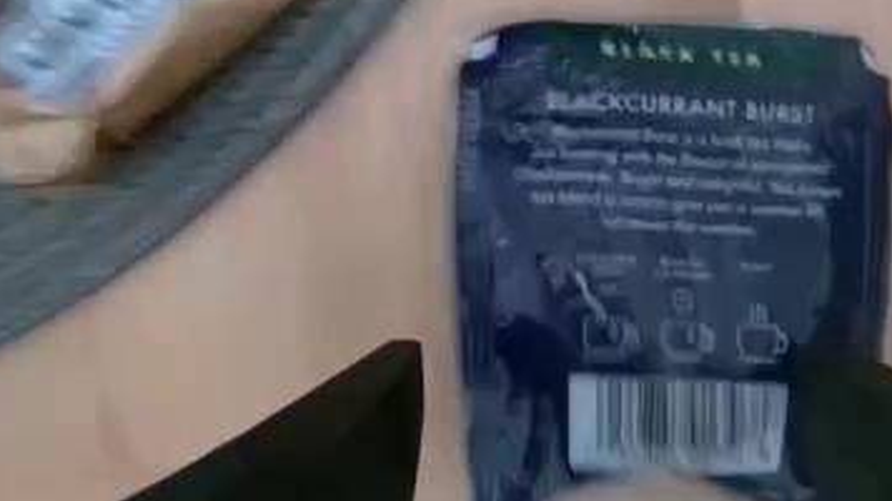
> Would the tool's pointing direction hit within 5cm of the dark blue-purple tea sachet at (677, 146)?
yes
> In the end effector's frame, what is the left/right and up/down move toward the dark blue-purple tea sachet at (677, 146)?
9mm to the right; 28mm up
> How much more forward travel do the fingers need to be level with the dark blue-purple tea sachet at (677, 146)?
approx. 18mm
